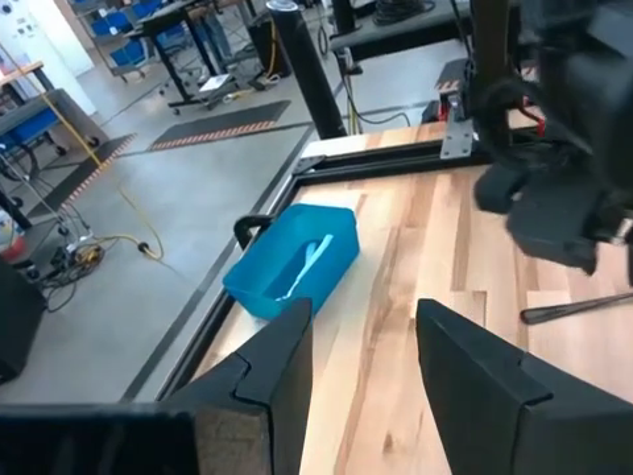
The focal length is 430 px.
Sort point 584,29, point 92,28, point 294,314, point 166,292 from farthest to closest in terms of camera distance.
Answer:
1. point 92,28
2. point 166,292
3. point 584,29
4. point 294,314

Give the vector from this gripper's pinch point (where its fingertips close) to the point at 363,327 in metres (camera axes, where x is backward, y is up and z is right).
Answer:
(-0.419, -0.092, 0.045)

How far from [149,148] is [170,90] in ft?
4.303

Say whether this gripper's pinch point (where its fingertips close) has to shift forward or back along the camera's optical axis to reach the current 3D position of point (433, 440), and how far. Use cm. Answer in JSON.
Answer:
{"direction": "forward", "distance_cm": 28.6}

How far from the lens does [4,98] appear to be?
160.91 inches

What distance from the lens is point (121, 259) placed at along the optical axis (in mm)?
2690

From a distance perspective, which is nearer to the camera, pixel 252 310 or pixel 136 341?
pixel 252 310

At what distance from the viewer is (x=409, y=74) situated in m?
3.366

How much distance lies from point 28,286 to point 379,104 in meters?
2.548

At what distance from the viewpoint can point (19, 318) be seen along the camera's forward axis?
229.5 cm

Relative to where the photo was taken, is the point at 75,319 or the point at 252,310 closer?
the point at 252,310

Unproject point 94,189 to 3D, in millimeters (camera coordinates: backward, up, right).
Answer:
(-3795, 424, -1955)

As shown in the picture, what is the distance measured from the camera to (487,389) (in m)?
0.068

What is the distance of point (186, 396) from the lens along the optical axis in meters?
0.060

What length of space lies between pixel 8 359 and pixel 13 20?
4.448 meters

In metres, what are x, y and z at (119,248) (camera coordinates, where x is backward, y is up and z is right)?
(-2.805, -0.073, -1.283)

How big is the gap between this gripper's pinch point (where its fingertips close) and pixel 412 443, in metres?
0.348

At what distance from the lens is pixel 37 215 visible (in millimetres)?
3468

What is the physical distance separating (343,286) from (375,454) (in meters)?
0.238

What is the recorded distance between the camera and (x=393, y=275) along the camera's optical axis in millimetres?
581

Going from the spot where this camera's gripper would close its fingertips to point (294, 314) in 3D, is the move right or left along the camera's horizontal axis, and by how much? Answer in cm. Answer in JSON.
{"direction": "left", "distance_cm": 1.8}

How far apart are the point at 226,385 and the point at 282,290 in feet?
1.887

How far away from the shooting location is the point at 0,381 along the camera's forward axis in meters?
2.112

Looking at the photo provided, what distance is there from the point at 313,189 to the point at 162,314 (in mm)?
1568

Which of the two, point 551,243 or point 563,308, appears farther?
point 563,308

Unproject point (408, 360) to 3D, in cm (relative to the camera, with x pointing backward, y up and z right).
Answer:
(-47.0, -13.7, 10.2)

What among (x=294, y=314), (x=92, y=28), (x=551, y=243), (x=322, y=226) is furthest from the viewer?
(x=92, y=28)
